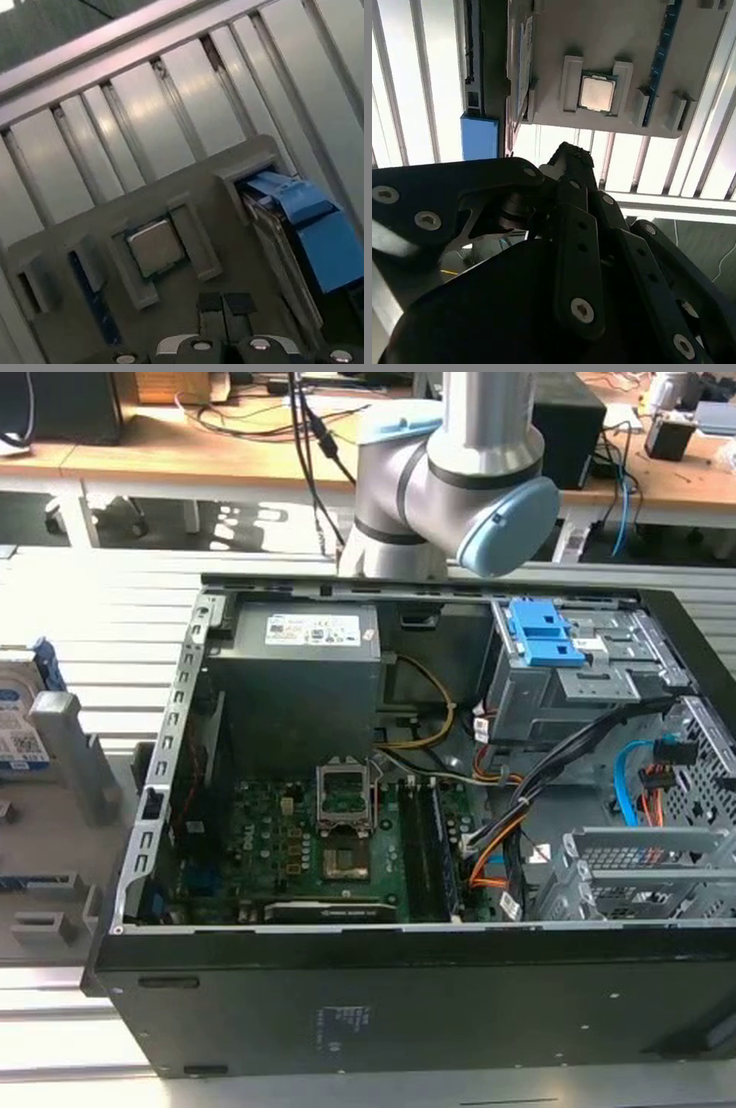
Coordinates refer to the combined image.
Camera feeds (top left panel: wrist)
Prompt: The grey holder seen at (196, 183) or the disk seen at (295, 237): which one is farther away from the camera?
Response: The grey holder

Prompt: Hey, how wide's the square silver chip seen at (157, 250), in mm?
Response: 32 mm

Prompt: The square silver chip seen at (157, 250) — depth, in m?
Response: 0.317 m

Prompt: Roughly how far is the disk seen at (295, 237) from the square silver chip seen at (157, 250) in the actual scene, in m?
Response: 0.158 m

